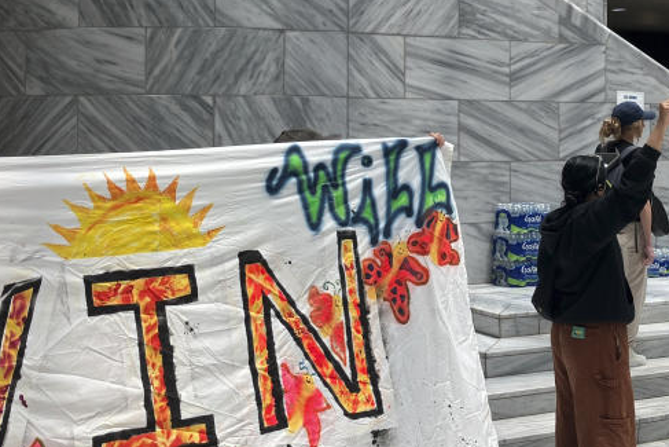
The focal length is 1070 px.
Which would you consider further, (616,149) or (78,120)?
(78,120)

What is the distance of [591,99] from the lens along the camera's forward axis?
34.3ft

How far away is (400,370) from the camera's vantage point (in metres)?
4.43

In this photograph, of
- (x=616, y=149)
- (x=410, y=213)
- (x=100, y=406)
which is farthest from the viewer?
(x=616, y=149)

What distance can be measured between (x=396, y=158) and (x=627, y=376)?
1.47 metres

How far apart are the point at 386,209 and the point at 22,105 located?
6524 millimetres

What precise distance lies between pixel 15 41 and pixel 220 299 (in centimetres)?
690

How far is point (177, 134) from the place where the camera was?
32.0ft

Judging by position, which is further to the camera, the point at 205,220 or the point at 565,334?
the point at 565,334

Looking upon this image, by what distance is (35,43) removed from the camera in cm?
1009

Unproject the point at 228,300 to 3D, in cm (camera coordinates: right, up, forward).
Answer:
(-40, -29, 415)

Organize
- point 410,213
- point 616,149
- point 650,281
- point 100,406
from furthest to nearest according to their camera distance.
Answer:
1. point 650,281
2. point 616,149
3. point 410,213
4. point 100,406

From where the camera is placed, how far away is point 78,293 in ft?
12.8

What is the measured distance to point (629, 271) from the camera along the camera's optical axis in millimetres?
6423

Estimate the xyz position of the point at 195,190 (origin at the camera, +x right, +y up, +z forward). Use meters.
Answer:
(-0.53, 0.13, 4.17)

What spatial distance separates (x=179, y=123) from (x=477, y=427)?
5.87 metres

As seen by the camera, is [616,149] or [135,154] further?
[616,149]

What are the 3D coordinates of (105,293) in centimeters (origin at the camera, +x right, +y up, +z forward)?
(-83, -25, 394)

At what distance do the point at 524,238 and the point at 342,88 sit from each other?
2171 millimetres

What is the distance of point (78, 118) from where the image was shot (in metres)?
9.90

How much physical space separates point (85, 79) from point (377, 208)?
600cm

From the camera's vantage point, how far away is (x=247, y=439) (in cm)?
406

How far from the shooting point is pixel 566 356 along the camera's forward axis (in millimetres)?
4932
